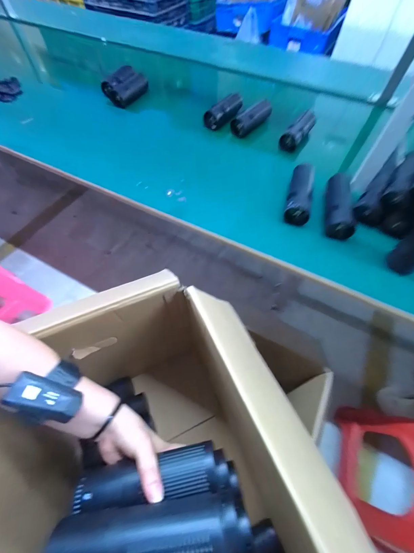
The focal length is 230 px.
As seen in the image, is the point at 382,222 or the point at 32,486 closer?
the point at 32,486

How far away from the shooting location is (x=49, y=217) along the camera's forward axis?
64.09 inches

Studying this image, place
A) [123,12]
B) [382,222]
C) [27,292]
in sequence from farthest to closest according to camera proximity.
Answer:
[123,12], [27,292], [382,222]

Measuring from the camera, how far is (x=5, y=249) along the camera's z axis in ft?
4.754

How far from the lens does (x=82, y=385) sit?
308 millimetres

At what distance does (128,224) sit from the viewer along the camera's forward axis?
4.746 ft

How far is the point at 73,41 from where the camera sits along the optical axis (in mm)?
1284

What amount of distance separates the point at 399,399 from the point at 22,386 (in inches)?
45.14

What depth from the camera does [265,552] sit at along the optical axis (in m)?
0.466

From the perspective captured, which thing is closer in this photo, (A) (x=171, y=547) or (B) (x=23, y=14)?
(A) (x=171, y=547)

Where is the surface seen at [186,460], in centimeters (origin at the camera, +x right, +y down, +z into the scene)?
(-2.4, 22.3, 28.4)

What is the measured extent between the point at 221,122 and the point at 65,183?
1.416 metres

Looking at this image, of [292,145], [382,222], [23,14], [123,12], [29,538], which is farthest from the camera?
[123,12]

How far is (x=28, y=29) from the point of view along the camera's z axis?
1.380 m

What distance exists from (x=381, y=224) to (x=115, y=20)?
5.846 ft

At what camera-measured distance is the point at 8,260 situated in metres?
1.309

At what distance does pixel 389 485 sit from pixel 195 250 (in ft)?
4.336

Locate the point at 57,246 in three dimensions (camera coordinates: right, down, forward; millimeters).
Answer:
(-917, -183, 1436)

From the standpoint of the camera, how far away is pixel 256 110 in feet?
2.558

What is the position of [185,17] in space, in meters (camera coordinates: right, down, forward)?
(-0.183, -2.199, 1.998)

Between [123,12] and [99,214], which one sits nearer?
[99,214]

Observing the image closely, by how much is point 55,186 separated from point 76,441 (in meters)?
1.770

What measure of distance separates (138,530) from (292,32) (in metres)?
2.640
